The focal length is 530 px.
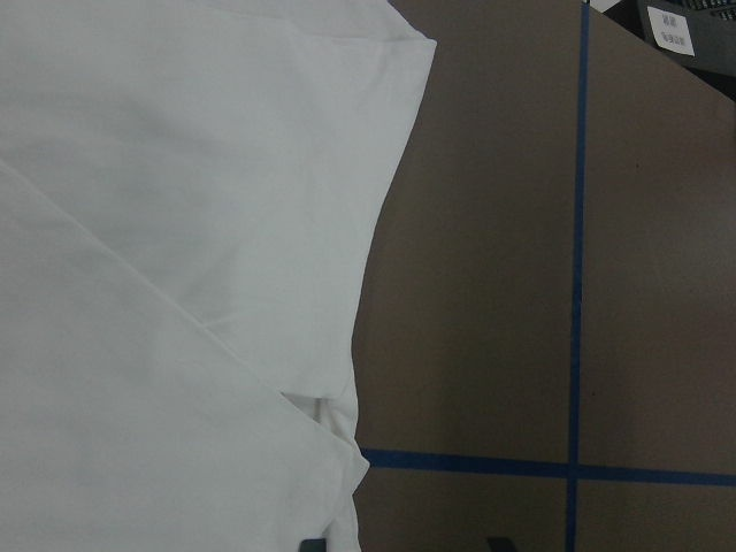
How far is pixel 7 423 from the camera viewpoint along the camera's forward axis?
21.9 cm

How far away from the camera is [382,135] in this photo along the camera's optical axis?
0.341m

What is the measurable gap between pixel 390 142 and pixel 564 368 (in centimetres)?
20.6

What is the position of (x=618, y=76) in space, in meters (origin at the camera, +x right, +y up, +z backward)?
(0.225, 0.183, -0.482)

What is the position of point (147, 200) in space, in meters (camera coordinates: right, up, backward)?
(-0.108, 0.038, -0.262)

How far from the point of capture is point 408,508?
31.0 centimetres

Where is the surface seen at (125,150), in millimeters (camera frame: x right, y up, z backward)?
(-118, 63, -261)

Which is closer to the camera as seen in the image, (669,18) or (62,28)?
(62,28)

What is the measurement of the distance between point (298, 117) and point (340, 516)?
0.223 m

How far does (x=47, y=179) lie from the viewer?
24.2 centimetres

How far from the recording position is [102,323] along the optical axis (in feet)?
0.796

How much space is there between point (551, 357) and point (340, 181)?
0.199m

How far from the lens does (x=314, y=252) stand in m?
0.303

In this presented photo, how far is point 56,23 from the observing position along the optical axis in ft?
0.835

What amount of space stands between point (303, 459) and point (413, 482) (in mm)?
75

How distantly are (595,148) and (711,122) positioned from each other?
8.00 inches

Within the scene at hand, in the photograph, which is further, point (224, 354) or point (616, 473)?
point (616, 473)

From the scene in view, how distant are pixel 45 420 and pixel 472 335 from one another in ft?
0.796

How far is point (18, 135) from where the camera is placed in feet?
0.783

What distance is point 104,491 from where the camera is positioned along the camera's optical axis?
0.233 meters

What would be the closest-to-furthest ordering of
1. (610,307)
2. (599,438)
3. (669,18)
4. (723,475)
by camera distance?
(599,438), (610,307), (723,475), (669,18)

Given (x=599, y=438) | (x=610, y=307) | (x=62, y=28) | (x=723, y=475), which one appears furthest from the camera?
(x=723, y=475)

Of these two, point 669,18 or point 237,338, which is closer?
point 237,338
